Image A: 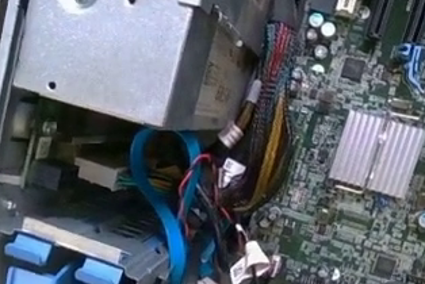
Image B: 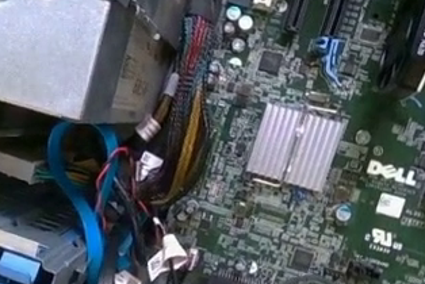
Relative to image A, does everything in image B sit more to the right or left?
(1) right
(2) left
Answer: (2) left
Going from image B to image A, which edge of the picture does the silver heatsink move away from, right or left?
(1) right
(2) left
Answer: (2) left
